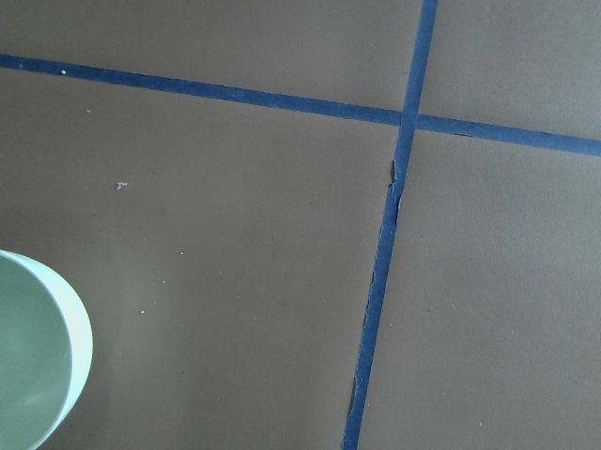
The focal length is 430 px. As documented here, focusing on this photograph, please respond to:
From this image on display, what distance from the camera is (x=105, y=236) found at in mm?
314

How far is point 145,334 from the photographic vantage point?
31.1 cm

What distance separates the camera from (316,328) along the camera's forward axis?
29.8 centimetres

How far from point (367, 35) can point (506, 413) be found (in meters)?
0.270

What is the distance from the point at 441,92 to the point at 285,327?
0.192 metres

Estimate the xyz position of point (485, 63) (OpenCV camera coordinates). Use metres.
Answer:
(0.122, -0.107, 0.288)

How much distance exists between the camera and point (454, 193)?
28.9 centimetres

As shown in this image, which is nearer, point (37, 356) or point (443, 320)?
point (443, 320)

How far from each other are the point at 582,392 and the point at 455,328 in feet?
0.294

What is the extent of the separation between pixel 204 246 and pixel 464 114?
199 mm

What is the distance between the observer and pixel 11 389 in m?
0.309

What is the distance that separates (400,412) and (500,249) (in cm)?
12.8

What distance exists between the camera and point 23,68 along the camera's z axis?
0.321m

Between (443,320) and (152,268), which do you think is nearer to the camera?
(443,320)

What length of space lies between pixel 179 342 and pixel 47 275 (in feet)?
0.320

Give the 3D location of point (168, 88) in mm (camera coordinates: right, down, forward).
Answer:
(-95, -96, 310)

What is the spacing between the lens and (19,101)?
321 millimetres

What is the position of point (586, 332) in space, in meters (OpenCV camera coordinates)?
(0.185, 0.071, 0.281)

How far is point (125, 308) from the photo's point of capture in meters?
0.312

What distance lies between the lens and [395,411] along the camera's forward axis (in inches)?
11.51

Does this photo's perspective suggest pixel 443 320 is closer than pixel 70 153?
Yes
